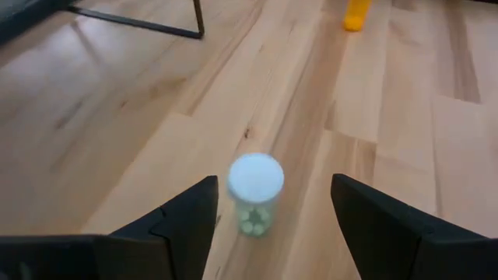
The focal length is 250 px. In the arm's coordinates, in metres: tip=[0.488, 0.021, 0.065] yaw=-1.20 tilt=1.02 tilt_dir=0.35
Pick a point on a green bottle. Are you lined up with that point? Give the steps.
Green bottle: at (256, 195)
Going straight down, the gripper lands at: (273, 193)
Error right in the image ≈ -0.007 m
Error up in the image ≈ -0.001 m
Image right, in the arm's axes = (cos(yaw), sin(yaw)) = (cos(-1.20), sin(-1.20)) = (0.362, -0.932)
Image up, in the arm's axes = (-sin(yaw), cos(yaw)) = (0.932, 0.362)
Move = error right × image right + error up × image up = -0.007 × (0.362, -0.932) + (-0.001) × (0.932, 0.362) = (-0.003, 0.006) m
Goal = tip + move = (0.488, 0.021) + (-0.003, 0.006) = (0.485, 0.027) m
Distance to move = √((-0.003)² + 0.006²) = 0.007 m
Lined up (within 0.02 m)? 0.007 < 0.02, so yes
